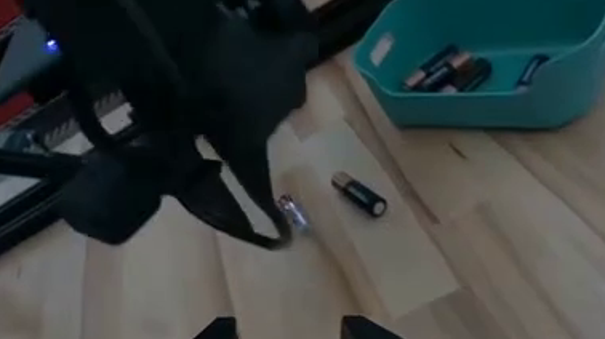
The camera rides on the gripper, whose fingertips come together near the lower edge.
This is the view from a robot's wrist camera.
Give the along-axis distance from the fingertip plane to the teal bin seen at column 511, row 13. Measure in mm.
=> 308
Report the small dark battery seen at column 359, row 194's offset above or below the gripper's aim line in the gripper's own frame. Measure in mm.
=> 36 down
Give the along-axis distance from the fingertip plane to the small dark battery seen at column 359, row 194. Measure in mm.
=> 250
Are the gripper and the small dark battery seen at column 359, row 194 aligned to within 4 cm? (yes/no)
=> No.
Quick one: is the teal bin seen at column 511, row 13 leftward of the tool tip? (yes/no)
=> No.
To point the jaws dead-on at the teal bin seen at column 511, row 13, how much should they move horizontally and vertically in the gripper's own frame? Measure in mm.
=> 187 right and 82 up
